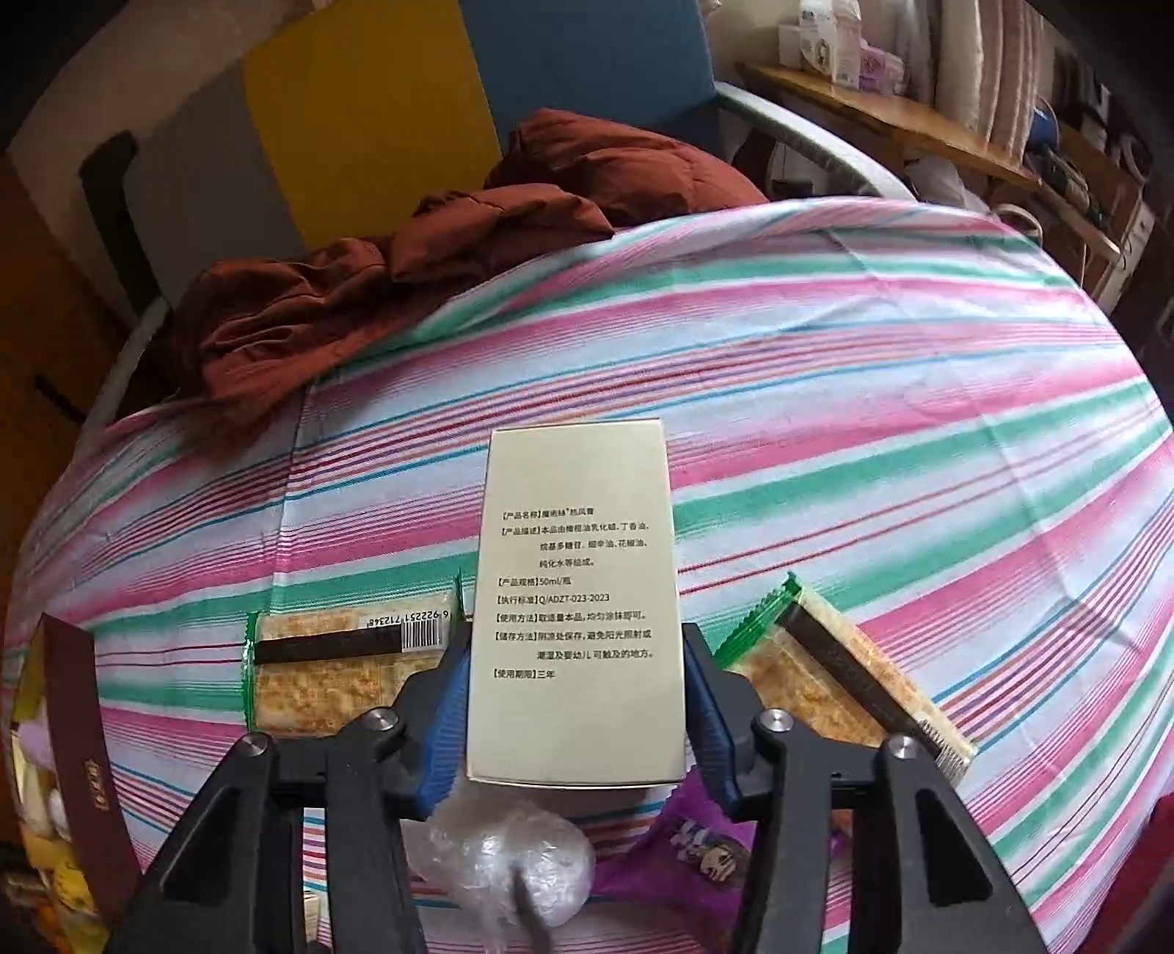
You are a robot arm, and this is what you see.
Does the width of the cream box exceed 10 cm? Nope.
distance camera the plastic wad The plastic wad sits about 9.0 cm away.
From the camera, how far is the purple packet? Looks like 9.1 cm.
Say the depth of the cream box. Approximately 10.6 cm.
